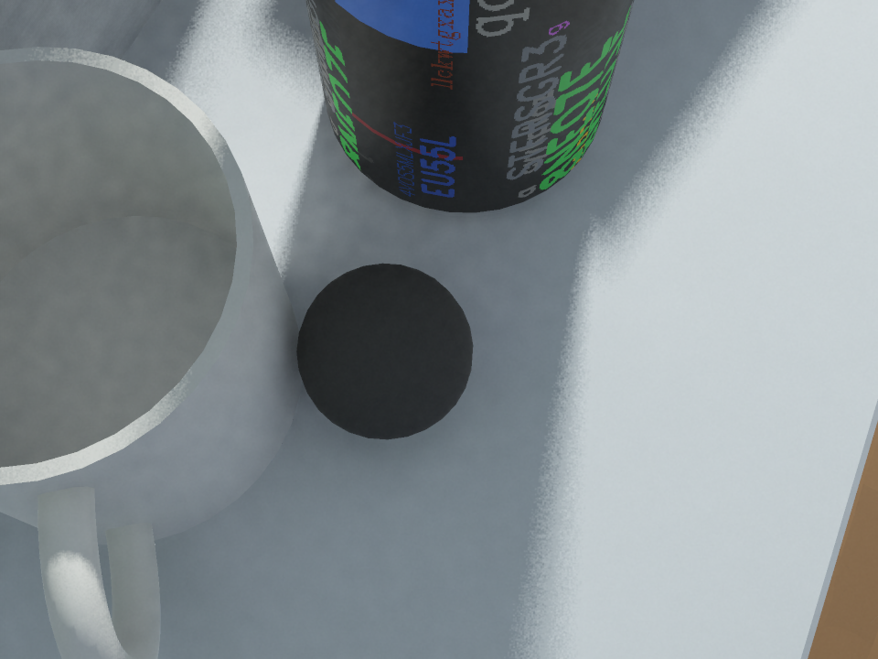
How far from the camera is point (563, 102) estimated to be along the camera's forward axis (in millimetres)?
237

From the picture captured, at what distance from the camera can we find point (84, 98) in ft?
0.734

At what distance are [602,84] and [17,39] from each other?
0.438 feet

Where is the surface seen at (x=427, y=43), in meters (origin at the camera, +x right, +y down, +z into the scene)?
(-0.002, -0.054, 0.207)

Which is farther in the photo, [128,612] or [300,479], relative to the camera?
[300,479]

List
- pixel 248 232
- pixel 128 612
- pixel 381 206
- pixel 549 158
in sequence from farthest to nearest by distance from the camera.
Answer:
1. pixel 381 206
2. pixel 549 158
3. pixel 128 612
4. pixel 248 232

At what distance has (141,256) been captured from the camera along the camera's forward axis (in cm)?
27.5

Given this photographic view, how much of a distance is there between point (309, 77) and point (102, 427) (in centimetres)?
10.7

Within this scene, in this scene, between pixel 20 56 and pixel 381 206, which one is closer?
pixel 20 56

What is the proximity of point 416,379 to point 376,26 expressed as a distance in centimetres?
7.2

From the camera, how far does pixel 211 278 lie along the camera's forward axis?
0.273 m

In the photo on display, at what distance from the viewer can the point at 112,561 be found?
0.768 feet

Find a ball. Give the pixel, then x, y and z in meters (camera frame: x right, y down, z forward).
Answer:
[385,351], at (-0.011, 0.005, 0.231)

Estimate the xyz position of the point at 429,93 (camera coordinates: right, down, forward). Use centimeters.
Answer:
(-0.2, -4.8, 22.4)

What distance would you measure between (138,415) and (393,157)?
86 millimetres

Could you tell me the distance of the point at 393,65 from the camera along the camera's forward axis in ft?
0.718

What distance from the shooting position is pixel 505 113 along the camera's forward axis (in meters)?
0.231

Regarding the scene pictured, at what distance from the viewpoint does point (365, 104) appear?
0.242 m
